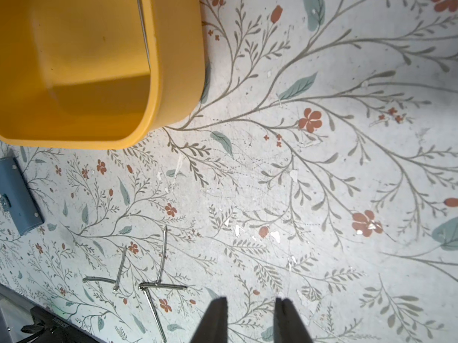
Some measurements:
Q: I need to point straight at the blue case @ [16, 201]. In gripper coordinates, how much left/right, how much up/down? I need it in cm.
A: left by 35.0, down by 12.0
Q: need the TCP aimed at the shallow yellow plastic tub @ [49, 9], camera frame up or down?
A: up
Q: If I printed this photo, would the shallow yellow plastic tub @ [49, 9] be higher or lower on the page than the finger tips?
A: higher
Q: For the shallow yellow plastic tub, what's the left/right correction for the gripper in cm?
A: left by 21.2
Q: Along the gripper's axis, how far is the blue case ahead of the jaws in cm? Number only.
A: 24.6
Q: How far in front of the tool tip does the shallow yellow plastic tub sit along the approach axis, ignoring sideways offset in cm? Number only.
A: 23.6
